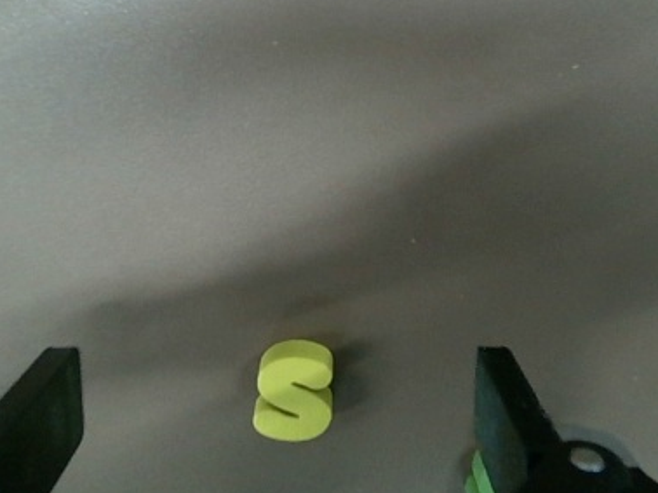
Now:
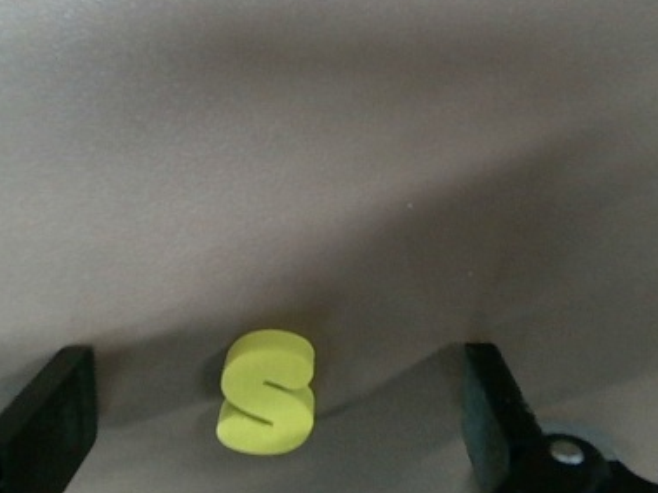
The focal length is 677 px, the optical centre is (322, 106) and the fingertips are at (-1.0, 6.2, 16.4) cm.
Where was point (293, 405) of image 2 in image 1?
[315, 402]
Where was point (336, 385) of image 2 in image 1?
[352, 385]
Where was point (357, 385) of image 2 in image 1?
[369, 385]
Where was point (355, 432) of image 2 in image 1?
[367, 424]
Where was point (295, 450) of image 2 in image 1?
[316, 437]
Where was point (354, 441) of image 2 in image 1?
[366, 431]
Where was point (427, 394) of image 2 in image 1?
[435, 391]
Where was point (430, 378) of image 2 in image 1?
[439, 377]
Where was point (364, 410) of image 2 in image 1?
[378, 404]
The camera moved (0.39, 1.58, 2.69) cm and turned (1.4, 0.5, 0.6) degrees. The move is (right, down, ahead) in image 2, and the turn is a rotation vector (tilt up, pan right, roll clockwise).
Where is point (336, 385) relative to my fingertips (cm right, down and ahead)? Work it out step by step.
In image 1: (352, 385)
Lens distortion: small
Corrected for the turn = (352, 385) rotated by (-1.4, -0.5, -0.6) degrees = (349, 404)
Disparity in y = 404 - 385 = 19 px
Pixels from centre = 404 - 106 = 298 px
Depth = (focal length · move down - pixels from centre · move ahead) / disparity = (677 · 1.58 - 298 · 2.69) / 19 = (1069.66 - 801.62) / 19 = 268.04 / 19 = 14.1 cm
Right of the camera = (x - centre x) · depth / focal length = (336 - 322) · 14.1 / 677 = 0.3 cm
Down from the camera = (y - centre y) · depth / focal length = (385 - 106) · 14.1 / 677 = 5.8 cm
Offset = (right, down, depth) - fingertips = (0.3, 5.8, 14.1) - (-1.0, 6.2, 16.4) = (1.3, -0.4, -2.3) cm
Between the fingers? yes
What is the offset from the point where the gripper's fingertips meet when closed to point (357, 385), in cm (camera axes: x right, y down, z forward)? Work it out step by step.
In image 1: (369, 385)
Lens distortion: small
Corrected for the turn = (369, 385) rotated by (-1.4, -0.5, -0.6) degrees = (367, 404)
Disparity in y = 404 - 385 = 19 px
Pixels from centre = 404 - 106 = 298 px
Depth = (focal length · move down - pixels from centre · move ahead) / disparity = (677 · 1.58 - 298 · 2.69) / 19 = (1069.66 - 801.62) / 19 = 268.04 / 19 = 14.1 cm
Right of the camera = (x - centre x) · depth / focal length = (357 - 322) · 14.1 / 677 = 0.7 cm
Down from the camera = (y - centre y) · depth / focal length = (385 - 106) · 14.1 / 677 = 5.8 cm
Offset = (right, down, depth) - fingertips = (0.7, 5.8, 14.1) - (-1.0, 6.2, 16.4) = (1.7, -0.4, -2.3) cm
Between the fingers? yes
